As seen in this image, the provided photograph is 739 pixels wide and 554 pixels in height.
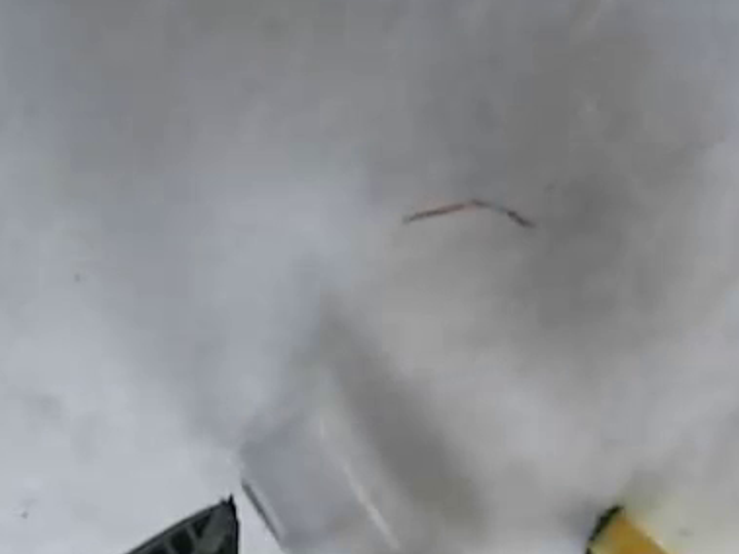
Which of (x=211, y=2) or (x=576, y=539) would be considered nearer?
(x=211, y=2)

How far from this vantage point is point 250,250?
12.7 cm

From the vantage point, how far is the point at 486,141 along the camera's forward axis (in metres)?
0.12

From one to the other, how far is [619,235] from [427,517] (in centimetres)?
5.6

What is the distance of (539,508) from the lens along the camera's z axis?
5.63 inches

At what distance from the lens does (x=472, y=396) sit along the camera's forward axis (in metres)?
0.14

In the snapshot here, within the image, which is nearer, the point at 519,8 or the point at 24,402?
the point at 519,8

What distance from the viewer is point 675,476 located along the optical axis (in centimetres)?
13.9

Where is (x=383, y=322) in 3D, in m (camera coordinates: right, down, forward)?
(0.002, 0.007, 0.130)

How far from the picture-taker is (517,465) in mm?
140

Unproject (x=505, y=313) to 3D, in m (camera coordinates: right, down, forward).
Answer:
(0.019, 0.005, 0.129)

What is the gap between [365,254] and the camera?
126 mm

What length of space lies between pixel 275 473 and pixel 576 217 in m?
0.06

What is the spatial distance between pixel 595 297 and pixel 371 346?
0.03m

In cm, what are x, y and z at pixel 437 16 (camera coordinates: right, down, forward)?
(0.8, -3.2, 11.1)

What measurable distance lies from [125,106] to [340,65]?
3.0 centimetres

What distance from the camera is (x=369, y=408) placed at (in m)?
0.14

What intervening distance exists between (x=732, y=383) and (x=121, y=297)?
9.0cm

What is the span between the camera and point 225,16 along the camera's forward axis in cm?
11.3

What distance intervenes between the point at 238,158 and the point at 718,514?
9.1cm
